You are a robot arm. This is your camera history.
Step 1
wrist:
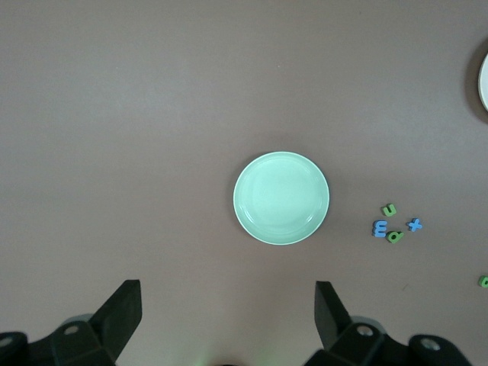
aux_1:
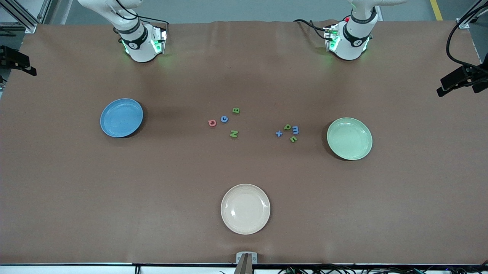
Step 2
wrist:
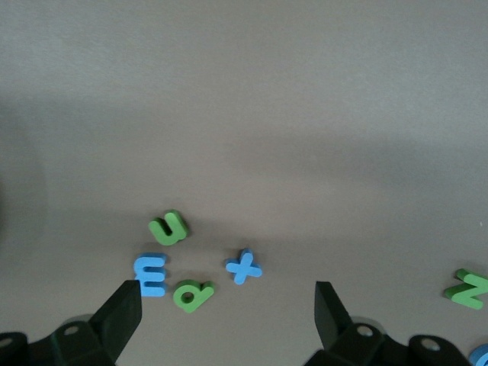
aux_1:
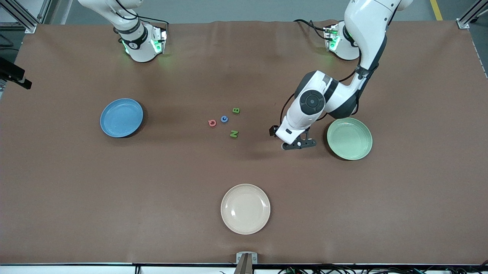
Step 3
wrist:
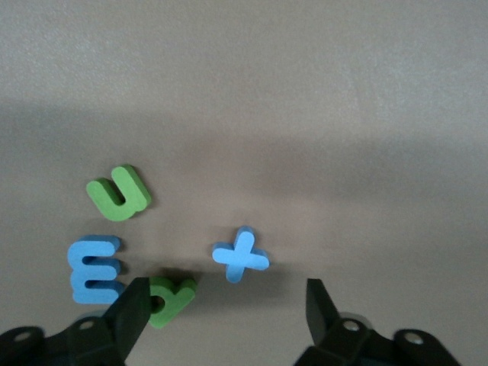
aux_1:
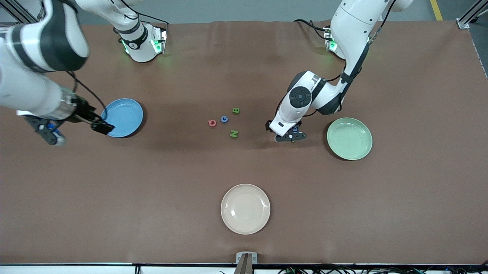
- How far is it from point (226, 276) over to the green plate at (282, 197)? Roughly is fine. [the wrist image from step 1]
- about 9 in
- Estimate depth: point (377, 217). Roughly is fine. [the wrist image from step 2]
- about 9 in
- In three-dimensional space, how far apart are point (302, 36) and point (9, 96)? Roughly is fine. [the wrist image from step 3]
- about 5 in
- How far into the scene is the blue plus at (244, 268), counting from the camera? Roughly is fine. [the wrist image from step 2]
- about 9 in
